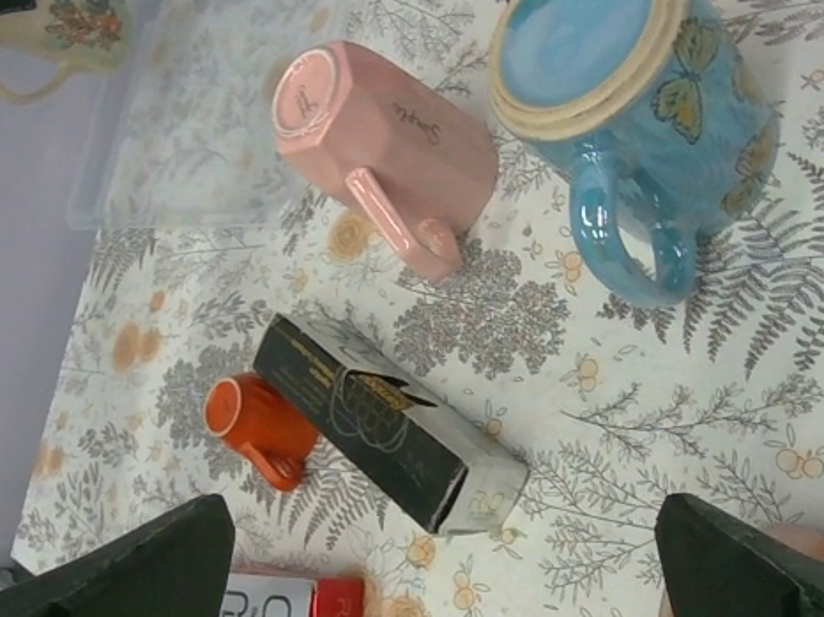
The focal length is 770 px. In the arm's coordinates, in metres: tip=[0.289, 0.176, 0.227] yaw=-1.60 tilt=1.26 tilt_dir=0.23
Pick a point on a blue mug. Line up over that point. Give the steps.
Blue mug: at (625, 85)
Spot straight below the gripper: (778, 582)
Gap right in the picture: about 0.005 m, after correcting for the viewing angle (in raw pixels, the point is left of the landing spot)
Gap up in the picture: about 0.159 m
Picture right, in the arm's axes = (cos(yaw), sin(yaw)) = (cos(-1.60), sin(-1.60)) = (-0.029, -1.000)
Picture up, in the arm's axes = (-sin(yaw), cos(yaw)) = (1.000, -0.029)
Move = gap right * picture right + gap up * picture up = 0.005 * (-0.029, -1.000) + 0.159 * (1.000, -0.029) = (0.159, -0.010) m
Goal = tip + move = (0.289, 0.176) + (0.159, -0.010) = (0.448, 0.166) m
Length of the move = sqrt(0.159^2 + (-0.010)^2) = 0.159 m
Lined up already (within 0.02 m)? 0.159 >= 0.02, so no
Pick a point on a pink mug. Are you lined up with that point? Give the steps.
Pink mug: at (381, 142)
Spot straight below the gripper: (778, 582)
Gap right in the picture: about -0.136 m
Gap up in the picture: about 0.218 m
Picture right, in the arm's axes = (cos(yaw), sin(yaw)) = (cos(-1.60), sin(-1.60)) = (-0.029, -1.000)
Picture up, in the arm's axes = (-sin(yaw), cos(yaw)) = (1.000, -0.029)
Move = gap right * picture right + gap up * picture up = -0.136 * (-0.029, -1.000) + 0.218 * (1.000, -0.029) = (0.222, 0.130) m
Goal = tip + move = (0.289, 0.176) + (0.222, 0.130) = (0.511, 0.306) m
Length of the move = sqrt(0.222^2 + 0.130^2) = 0.257 m
Lined up (within 0.02 m)? 0.257 >= 0.02, so no
